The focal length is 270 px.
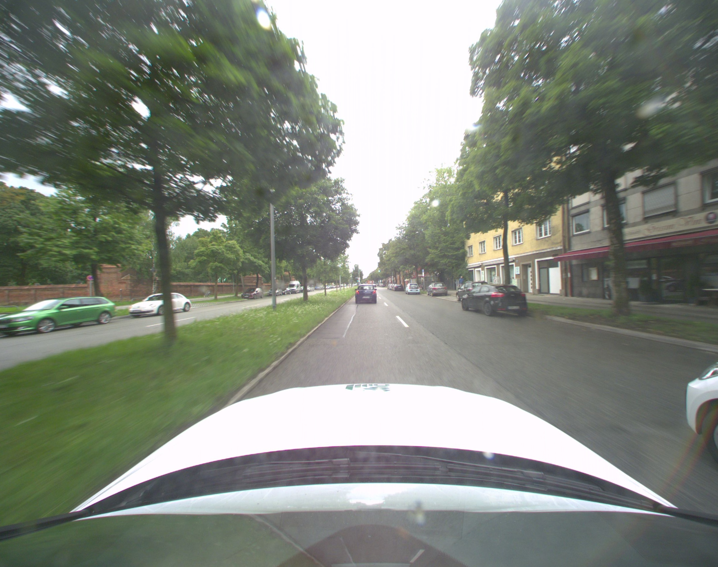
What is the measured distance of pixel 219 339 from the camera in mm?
6299

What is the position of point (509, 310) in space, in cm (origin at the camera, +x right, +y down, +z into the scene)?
(642, 124, 1185)

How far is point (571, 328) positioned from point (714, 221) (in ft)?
29.3

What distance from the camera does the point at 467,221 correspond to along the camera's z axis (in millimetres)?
16198

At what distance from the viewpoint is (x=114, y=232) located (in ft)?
54.4

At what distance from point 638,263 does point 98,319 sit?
28061mm

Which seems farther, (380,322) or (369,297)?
(369,297)

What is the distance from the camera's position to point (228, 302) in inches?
1219

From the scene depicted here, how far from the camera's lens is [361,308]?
16.5 metres

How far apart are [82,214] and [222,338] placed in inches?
621

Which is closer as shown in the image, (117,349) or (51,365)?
(51,365)

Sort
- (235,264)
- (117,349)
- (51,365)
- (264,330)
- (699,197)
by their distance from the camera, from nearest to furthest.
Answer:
(51,365)
(117,349)
(264,330)
(699,197)
(235,264)

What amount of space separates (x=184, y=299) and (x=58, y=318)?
8.22 m

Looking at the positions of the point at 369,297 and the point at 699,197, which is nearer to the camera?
the point at 699,197

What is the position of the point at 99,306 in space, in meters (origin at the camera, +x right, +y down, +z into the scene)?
(-13.49, 1.25, 13.67)

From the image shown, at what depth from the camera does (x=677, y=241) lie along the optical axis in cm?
1140

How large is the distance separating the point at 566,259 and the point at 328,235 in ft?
50.6

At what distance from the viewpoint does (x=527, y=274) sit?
23.8 metres

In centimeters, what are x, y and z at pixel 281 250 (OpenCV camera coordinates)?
(-510, -194, 1670)

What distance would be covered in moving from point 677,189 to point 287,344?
1795 centimetres

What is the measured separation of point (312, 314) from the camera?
1083cm

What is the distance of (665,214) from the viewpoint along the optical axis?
41.6 feet

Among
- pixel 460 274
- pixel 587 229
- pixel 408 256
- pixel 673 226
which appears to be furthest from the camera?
pixel 408 256
